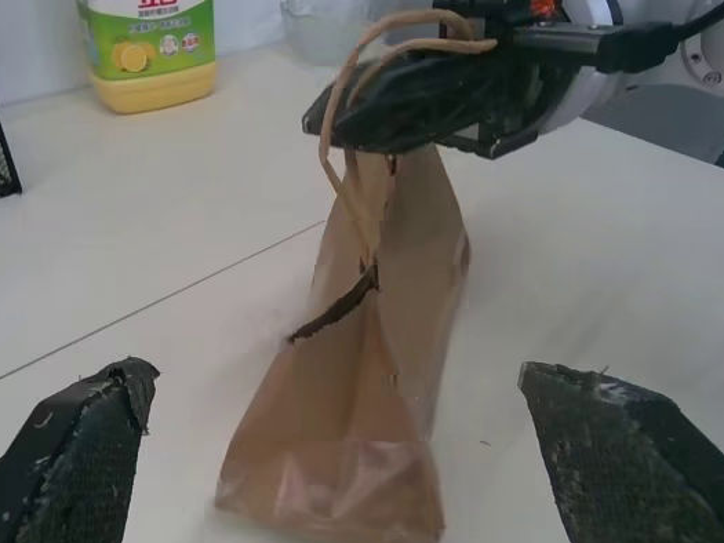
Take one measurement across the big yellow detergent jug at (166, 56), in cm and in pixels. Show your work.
True span: about 13.5 cm
Edge pixels: (88, 56), (214, 56)
Span in the image = 214 - 88 = 126 px
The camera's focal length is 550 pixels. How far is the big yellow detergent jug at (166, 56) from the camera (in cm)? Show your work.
Depth = focal length * true span / span in the image = 550 * 13.5 / 126 = 58.9 cm
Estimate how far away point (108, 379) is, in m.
0.088
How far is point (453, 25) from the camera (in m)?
0.194
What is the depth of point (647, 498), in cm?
6.8
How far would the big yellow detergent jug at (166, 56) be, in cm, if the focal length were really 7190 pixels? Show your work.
Depth = focal length * true span / span in the image = 7190 * 13.5 / 126 = 770.4 cm
